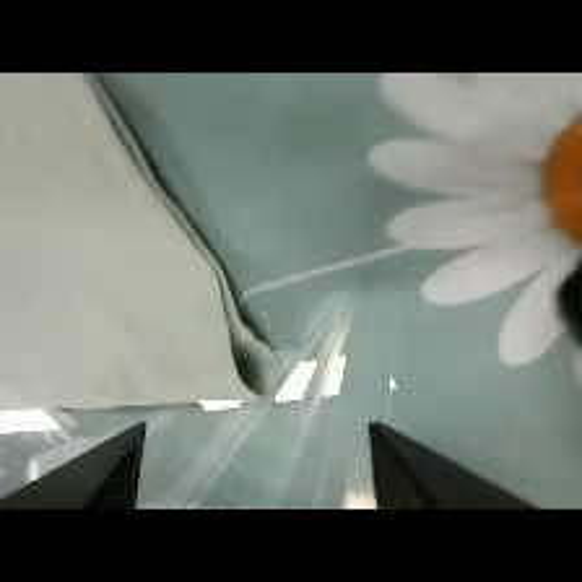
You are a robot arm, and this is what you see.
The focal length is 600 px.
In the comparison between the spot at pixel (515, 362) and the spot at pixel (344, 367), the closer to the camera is the spot at pixel (515, 362).
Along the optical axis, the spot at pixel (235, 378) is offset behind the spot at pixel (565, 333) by 81 mm.
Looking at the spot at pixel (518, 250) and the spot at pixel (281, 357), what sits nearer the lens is the spot at pixel (518, 250).
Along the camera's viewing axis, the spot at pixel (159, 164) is 212 mm out.
